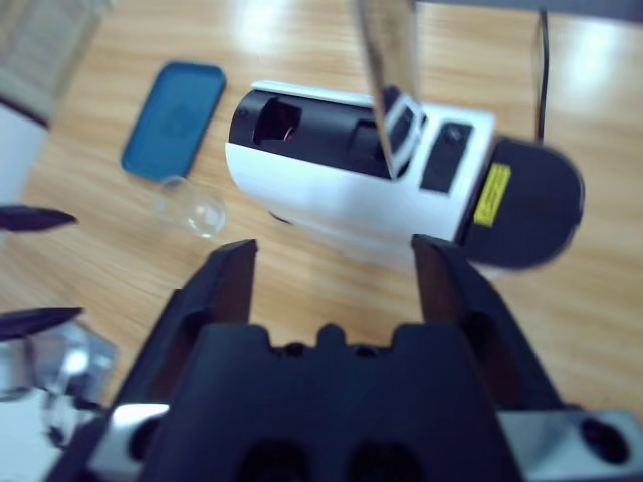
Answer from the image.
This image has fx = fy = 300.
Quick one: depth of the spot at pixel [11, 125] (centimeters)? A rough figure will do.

about 65 cm

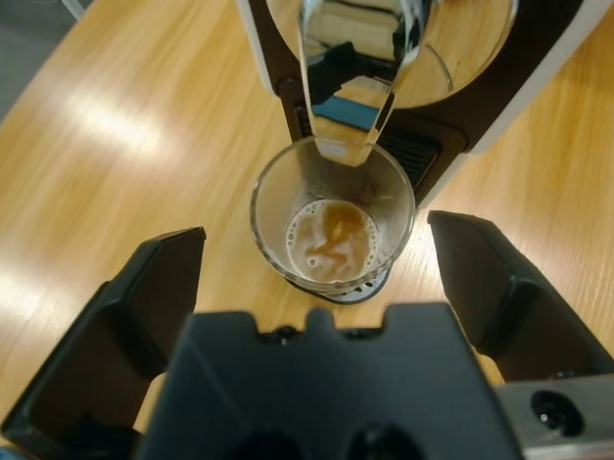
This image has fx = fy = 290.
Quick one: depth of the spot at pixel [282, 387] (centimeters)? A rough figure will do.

about 4 cm

